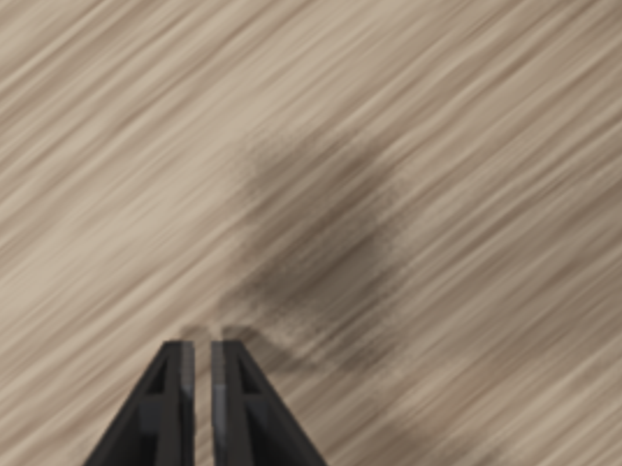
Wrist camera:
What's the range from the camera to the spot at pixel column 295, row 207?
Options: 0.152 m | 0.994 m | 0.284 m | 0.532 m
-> 0.152 m
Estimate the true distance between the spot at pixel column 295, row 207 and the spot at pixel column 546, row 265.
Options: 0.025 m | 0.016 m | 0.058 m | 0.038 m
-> 0.058 m
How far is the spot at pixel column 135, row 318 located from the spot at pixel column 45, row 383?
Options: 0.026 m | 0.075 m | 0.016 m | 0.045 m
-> 0.026 m
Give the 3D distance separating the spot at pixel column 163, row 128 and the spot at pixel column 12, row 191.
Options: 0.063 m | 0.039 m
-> 0.039 m
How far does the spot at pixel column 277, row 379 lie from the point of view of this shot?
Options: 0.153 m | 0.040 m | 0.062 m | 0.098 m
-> 0.153 m
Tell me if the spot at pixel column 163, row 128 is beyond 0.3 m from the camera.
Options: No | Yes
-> No
